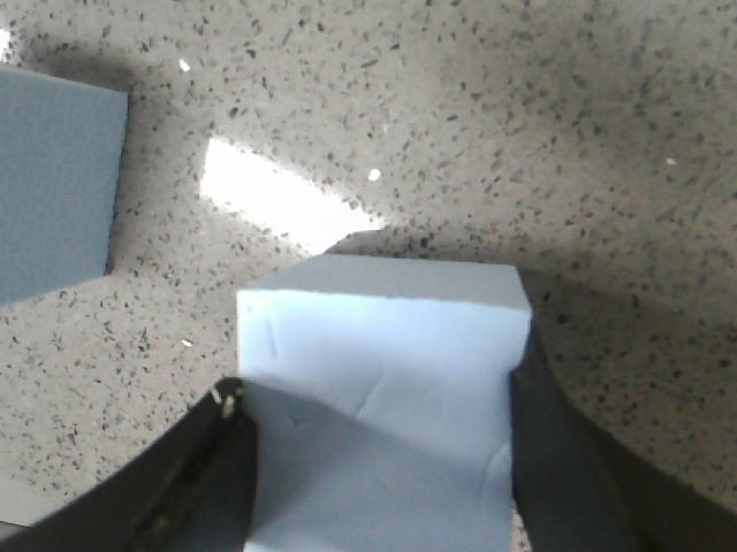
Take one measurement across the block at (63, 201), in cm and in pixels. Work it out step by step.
Actual size ≈ 5.8 cm
Edges: (63, 81), (63, 286)
Size in the image = 286 - 81 = 205 px
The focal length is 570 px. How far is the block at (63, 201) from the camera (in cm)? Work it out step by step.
Distance = focal length × actual size / size in the image = 570 × 5.8 / 205 = 16.1 cm
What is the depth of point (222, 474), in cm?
9.7
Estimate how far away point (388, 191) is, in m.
0.165
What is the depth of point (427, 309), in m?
0.112
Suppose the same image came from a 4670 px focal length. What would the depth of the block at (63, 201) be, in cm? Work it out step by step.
Distance = focal length × actual size / size in the image = 4670 × 5.8 / 205 = 132.1 cm
